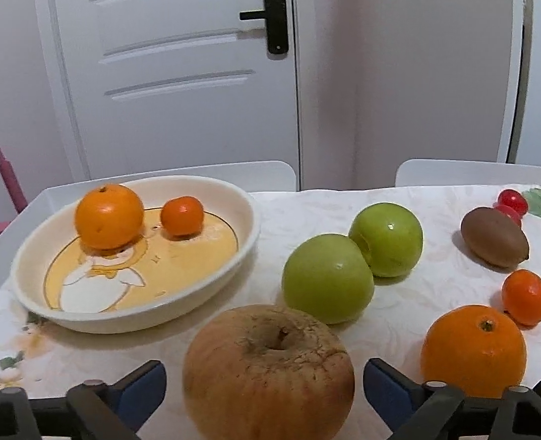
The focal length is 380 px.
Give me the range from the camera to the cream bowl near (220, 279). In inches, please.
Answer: 8.8
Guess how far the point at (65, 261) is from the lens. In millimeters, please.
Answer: 289
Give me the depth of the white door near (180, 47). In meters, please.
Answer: 1.090
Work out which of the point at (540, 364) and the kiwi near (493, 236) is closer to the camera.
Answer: point at (540, 364)
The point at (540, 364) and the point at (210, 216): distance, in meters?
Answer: 0.290
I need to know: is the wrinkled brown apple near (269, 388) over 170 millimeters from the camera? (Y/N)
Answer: N
